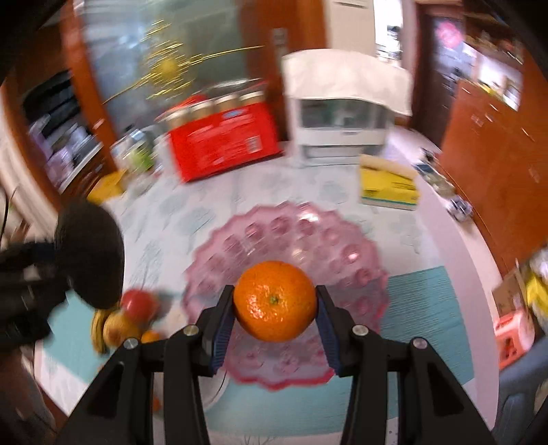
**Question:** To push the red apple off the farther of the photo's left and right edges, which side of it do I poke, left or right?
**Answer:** Left.

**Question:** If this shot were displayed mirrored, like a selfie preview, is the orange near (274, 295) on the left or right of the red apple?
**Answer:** Left.

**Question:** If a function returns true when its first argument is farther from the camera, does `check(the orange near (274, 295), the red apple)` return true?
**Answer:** No.

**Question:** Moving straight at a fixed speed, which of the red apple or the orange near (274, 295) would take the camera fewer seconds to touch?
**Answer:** The orange.

